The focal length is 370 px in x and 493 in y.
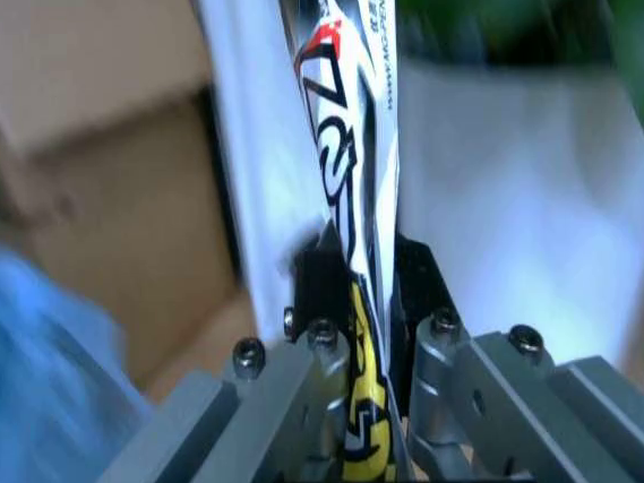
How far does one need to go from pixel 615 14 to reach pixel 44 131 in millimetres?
612

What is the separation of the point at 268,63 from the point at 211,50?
0.11m

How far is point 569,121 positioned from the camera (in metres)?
0.35

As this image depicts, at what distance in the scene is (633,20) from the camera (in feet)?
0.83

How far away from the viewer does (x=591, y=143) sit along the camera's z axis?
35.2 cm

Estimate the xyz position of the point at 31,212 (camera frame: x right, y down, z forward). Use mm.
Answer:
(-430, -33, 523)

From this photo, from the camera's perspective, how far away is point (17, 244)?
0.53 metres

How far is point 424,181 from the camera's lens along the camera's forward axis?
18.78 inches

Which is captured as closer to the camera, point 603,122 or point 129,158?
point 603,122

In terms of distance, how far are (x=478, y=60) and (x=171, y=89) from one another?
46.9 cm

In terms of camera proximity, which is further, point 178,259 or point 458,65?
point 178,259

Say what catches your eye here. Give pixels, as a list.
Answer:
- black-white tube [350,97]

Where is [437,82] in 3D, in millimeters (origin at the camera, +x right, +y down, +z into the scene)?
(132, -137, 415)

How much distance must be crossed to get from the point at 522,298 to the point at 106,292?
25.59 inches

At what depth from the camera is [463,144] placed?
414 mm

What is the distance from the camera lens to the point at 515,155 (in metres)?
0.38

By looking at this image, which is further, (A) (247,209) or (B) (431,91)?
(A) (247,209)

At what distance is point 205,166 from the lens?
2.482ft
